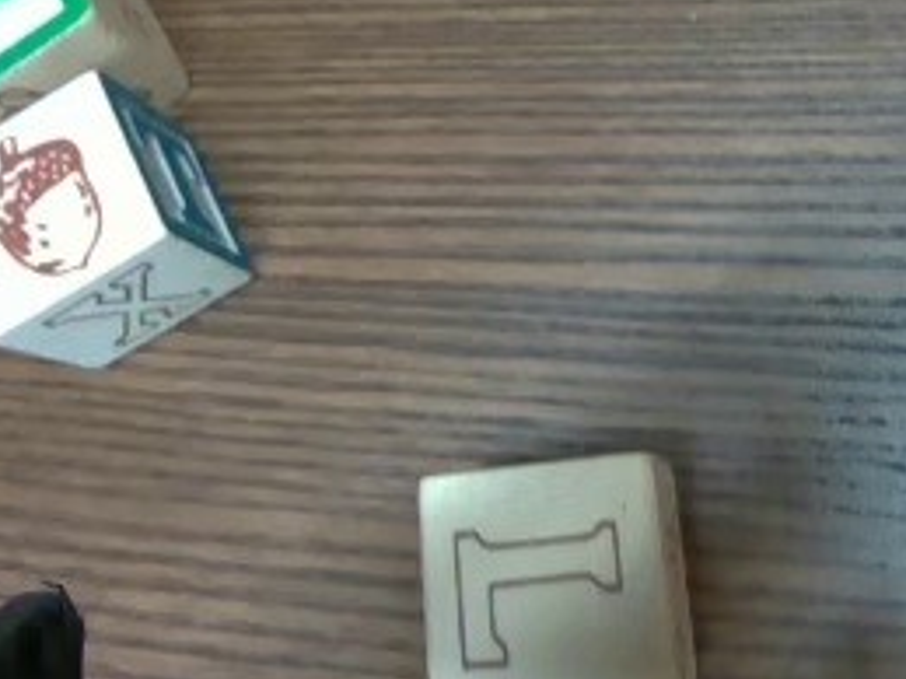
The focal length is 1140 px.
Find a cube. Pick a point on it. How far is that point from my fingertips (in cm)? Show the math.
Where the fingertips would meet: pixel (572, 659), depth ≈ 9.5 cm
Cube: pixel (557, 610), depth ≈ 13.4 cm
Forward = object depth - fingertip depth = 13.4 - 9.5 = 3.9 cm
Right of the fingertips ≈ -0.2 cm
Down from the fingertips ≈ 0.9 cm
Straight-line distance = sqrt(forward^2 + right^2 + down^2) = sqrt(3.9^2 + (-0.2)^2 + 0.9^2) = 4.0 cm
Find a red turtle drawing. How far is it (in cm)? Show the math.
Position in the image: (36, 208)
Edge pixels: (38, 145), (38, 271)
Span in the image = 271 - 145 = 126 px
Physical span ≈ 1.9 cm
Depth = focal length * physical span / span in the image = 1140 * 1.9 / 126 = 17.2 cm
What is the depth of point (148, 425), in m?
0.18
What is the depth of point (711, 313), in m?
0.17
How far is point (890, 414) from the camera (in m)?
0.16
